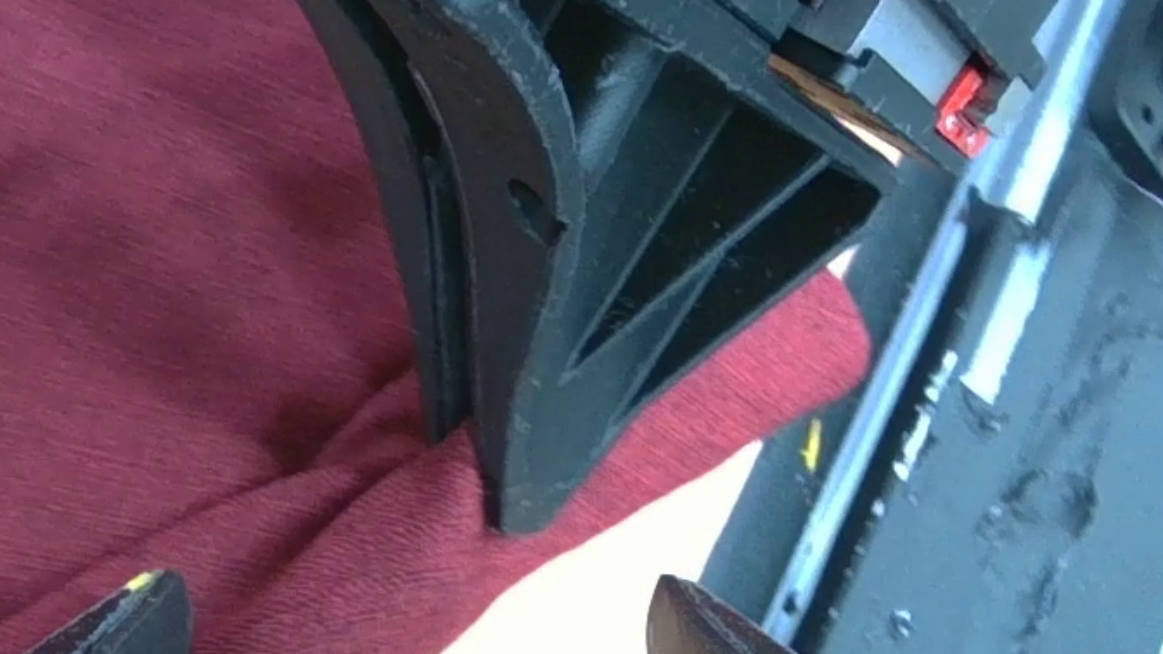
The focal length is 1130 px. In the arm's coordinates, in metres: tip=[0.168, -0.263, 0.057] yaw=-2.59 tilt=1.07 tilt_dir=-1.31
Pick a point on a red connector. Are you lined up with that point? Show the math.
Red connector: at (964, 104)
Spot straight below the gripper: (323, 611)
Offset right in the image ~ 0.049 m
Offset up in the image ~ 0.063 m
Image right, in the arm's axes = (cos(yaw), sin(yaw)) = (cos(-2.59), sin(-2.59)) = (-0.852, -0.524)
Image up, in the arm's axes = (-sin(yaw), cos(yaw)) = (0.524, -0.852)
Move = offset right * image right + offset up * image up = 0.049 * (-0.852, -0.524) + 0.063 * (0.524, -0.852) = (-0.009, -0.079) m
New position = tip + move = (0.168, -0.263) + (-0.009, -0.079) = (0.159, -0.342) m
Length of the move = sqrt((-0.009)**2 + (-0.079)**2) = 0.080 m
Lined up (within 0.02 m)? 0.080 >= 0.02, so no
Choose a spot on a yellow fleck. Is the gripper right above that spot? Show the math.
Yellow fleck: at (812, 448)
Spot straight below the gripper: (323, 611)
Offset right in the image ~ 0.150 m
Offset up in the image ~ 0.043 m
Image right, in the arm's axes = (cos(yaw), sin(yaw)) = (cos(-2.59), sin(-2.59)) = (-0.852, -0.524)
Image up, in the arm's axes = (-sin(yaw), cos(yaw)) = (0.524, -0.852)
Move = offset right * image right + offset up * image up = 0.150 * (-0.852, -0.524) + 0.043 * (0.524, -0.852) = (-0.105, -0.115) m
New position = tip + move = (0.168, -0.263) + (-0.105, -0.115) = (0.063, -0.378) m
Length of the move = sqrt((-0.105)**2 + (-0.115)**2) = 0.156 m
Lined up (within 0.02 m)? 0.156 >= 0.02, so no
